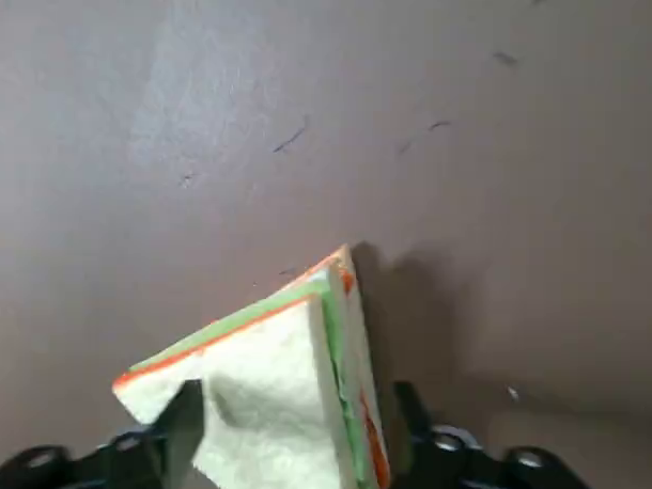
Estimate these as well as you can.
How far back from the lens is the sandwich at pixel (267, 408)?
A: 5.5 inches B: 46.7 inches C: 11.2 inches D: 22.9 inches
A: 5.5 inches
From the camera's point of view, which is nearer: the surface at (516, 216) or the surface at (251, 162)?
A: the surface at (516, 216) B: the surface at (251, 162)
A: the surface at (516, 216)
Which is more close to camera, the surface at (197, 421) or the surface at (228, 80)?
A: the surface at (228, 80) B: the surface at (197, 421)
B: the surface at (197, 421)
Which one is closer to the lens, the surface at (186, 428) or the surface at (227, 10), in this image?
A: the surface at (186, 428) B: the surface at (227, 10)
A: the surface at (186, 428)
